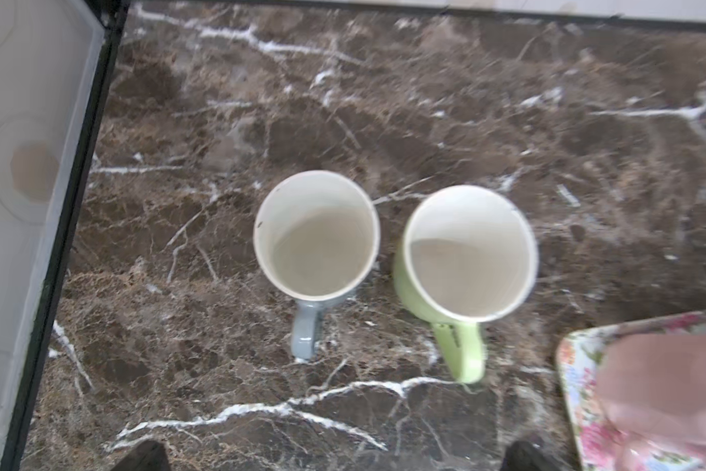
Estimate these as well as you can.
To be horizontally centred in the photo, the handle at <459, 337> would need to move left.
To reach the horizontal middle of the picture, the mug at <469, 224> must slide left.
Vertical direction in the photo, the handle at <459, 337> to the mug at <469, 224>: up.
